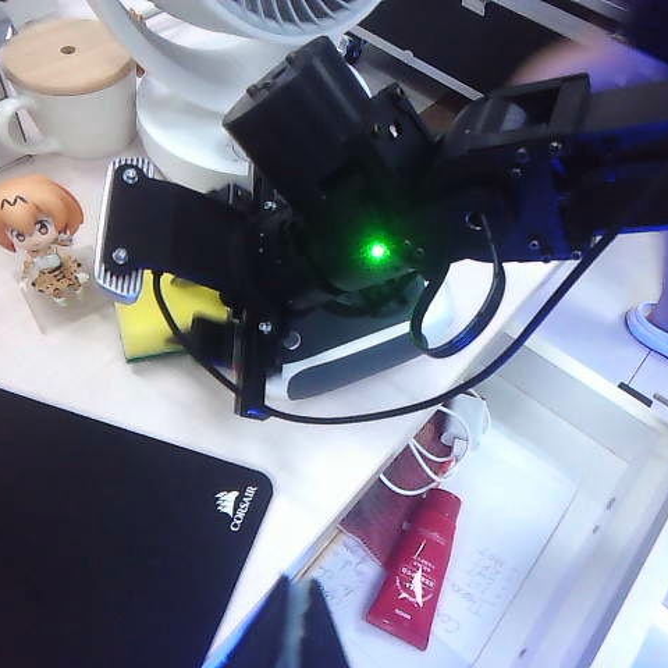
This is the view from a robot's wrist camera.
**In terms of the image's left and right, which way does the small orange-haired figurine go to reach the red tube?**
right

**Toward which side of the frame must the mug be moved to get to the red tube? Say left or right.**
right

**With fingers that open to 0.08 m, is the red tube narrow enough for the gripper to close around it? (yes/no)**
yes

